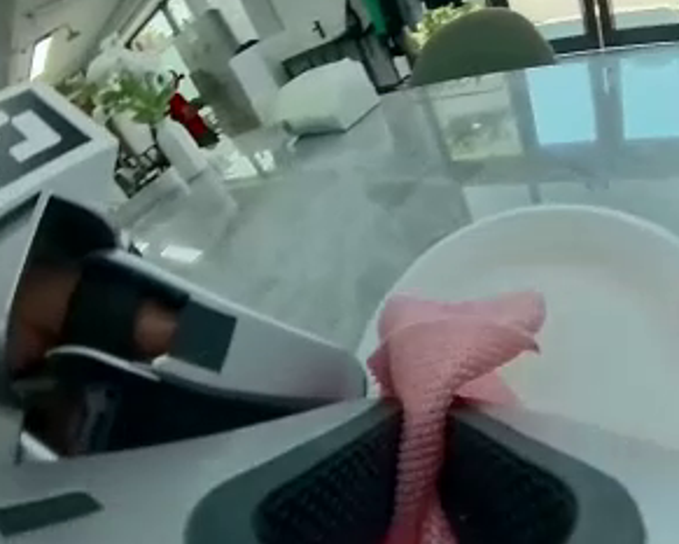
(1) Range to the point at 362,33?
Solution: About 268.7cm.
(2) Range to the point at 346,337?
Solution: About 18.7cm.
(3) Range to the point at 407,33?
Solution: About 252.0cm.
(4) Range to the point at 418,108?
Solution: About 40.9cm.
(5) Range to the point at 633,316?
Solution: About 11.4cm.
(6) Range to the point at 395,267?
Solution: About 20.9cm.
(7) distance from the point at 407,33 to the point at 395,267?
Solution: Close to 308.9cm.
